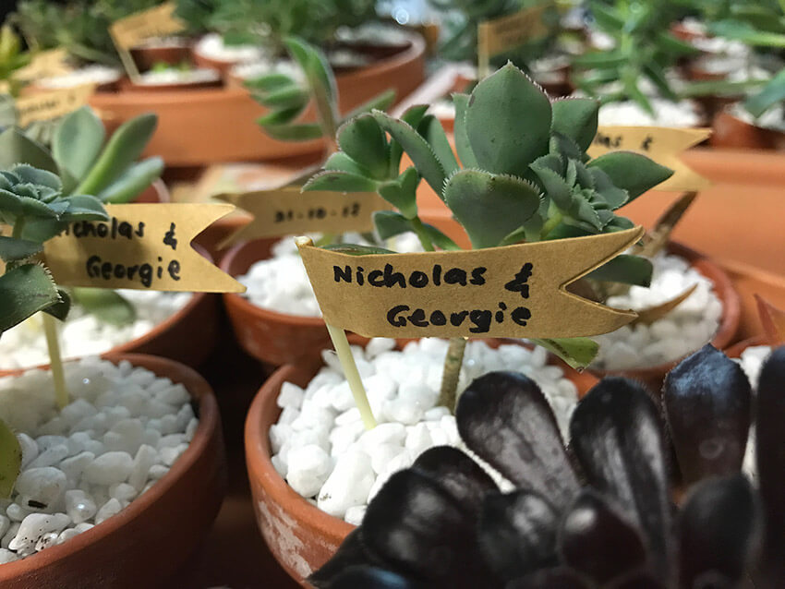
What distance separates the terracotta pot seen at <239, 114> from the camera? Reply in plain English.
It's 39.3 cm away.
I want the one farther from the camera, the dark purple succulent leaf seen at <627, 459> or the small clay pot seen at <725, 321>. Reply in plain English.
The small clay pot, it's more distant.
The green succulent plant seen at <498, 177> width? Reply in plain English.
The green succulent plant seen at <498, 177>: about 5.6 cm.
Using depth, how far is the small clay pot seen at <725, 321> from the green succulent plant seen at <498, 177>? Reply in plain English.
9.7 cm
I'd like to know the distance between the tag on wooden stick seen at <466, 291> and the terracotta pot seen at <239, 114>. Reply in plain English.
Roughly 24.1 cm in a straight line.
